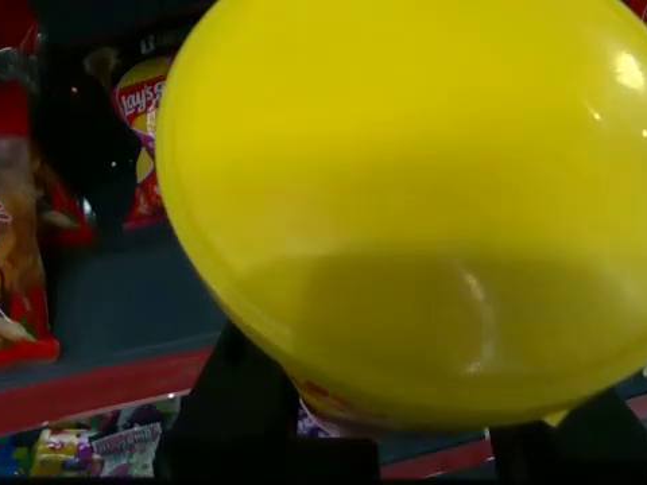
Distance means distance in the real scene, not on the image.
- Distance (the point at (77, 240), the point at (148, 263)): 10cm.
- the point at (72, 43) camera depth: 49cm.
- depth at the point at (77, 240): 50cm.
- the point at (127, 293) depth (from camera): 44cm.
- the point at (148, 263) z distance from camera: 46cm.
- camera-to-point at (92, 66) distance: 48cm.
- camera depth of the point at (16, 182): 44cm.
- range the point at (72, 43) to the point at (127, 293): 28cm.
